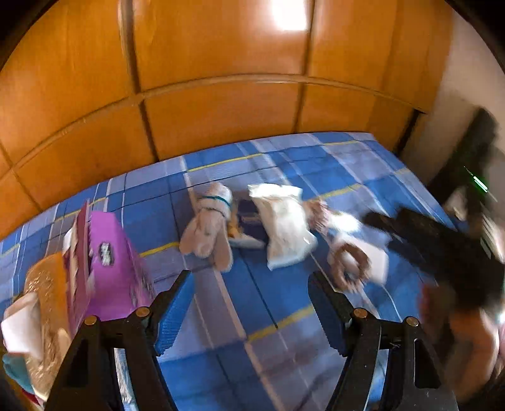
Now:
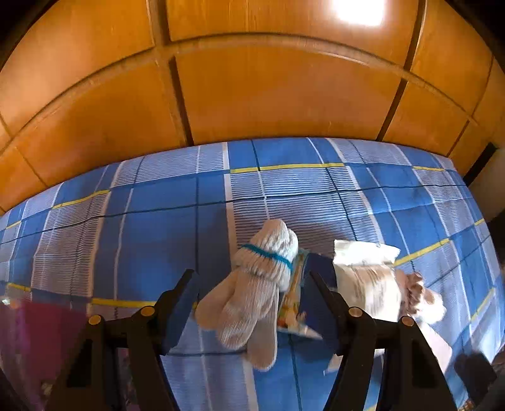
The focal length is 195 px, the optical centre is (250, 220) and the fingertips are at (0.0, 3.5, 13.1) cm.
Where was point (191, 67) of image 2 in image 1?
[155, 106]
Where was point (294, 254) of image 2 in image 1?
[229, 198]
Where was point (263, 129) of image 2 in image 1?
[205, 143]
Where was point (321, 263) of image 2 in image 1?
[248, 204]
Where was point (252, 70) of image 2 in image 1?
[194, 104]
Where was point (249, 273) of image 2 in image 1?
[205, 209]
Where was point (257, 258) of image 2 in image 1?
[208, 201]
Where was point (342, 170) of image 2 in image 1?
[260, 157]
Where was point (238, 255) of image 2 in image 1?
[199, 204]
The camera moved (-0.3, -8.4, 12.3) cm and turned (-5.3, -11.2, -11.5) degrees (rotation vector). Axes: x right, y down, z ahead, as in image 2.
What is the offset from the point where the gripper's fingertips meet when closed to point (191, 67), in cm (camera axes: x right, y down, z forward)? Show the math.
Same point in image 1: (155, 106)
Lens distortion: too large to triangulate
Depth ~ 18.8 cm
Right of the camera ~ -7.9 cm
Down from the camera ~ -20.2 cm
Offset = (right, down, depth) - fingertips = (-7.9, -20.2, 18.8) - (0.0, 3.5, 13.1) = (-7.9, -23.7, 5.7) cm
Between the fingers? no
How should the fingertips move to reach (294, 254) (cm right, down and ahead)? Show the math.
Same point in image 1: (229, 198)
Lens distortion: small
Without the rotation = (229, 198) rotated by (5.3, 11.2, 11.5) degrees = (274, 180)
Parallax in y = 180 - 254 = -74 px
Pixels from centre = 180 - 220 = -40 px
Depth = (focal length * move down - pixels from centre * move ahead) / parallax = (195 * (-8.4) - (-40) * 12.3) / (-74) = (-1638 - (-492)) / (-74) = -1146 / (-74) = 15.5 cm
Right of the camera = (x - centre x) * depth / focal length = (294 - 250) * 15.5 / 195 = 3.5 cm
Down from the camera = (y - centre y) * depth / focal length = (254 - 220) * 15.5 / 195 = 2.7 cm
Offset = (right, down, depth) - fingertips = (3.5, 2.7, 15.5) - (0.0, 3.5, 13.1) = (3.5, -0.8, 2.4) cm
Between the fingers? no
